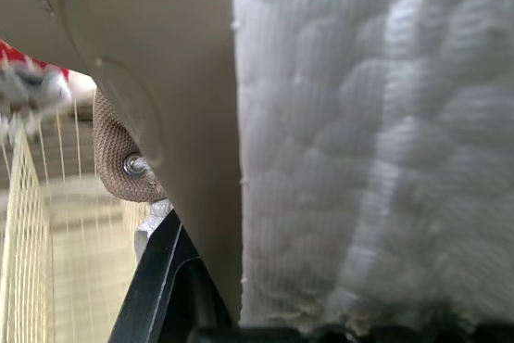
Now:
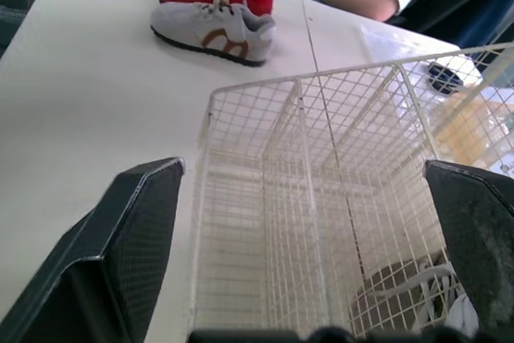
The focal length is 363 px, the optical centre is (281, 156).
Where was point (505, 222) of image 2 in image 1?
on the gripper
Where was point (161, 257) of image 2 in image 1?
on the gripper
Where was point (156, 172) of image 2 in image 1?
on the gripper
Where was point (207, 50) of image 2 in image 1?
out of view
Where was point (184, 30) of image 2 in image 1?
out of view
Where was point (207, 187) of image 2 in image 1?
out of view
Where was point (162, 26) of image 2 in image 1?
out of view
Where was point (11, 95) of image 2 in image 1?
out of view
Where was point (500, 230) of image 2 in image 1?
on the gripper
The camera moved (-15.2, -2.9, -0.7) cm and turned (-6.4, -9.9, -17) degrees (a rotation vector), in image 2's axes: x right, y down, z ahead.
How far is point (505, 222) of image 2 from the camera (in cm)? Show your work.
Match in image 1: it moves with the camera, so can't triangulate
Estimated depth ≈ 6.7 cm
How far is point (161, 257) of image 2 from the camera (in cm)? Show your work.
Match in image 1: it moves with the camera, so can't triangulate
Estimated depth ≈ 8.3 cm
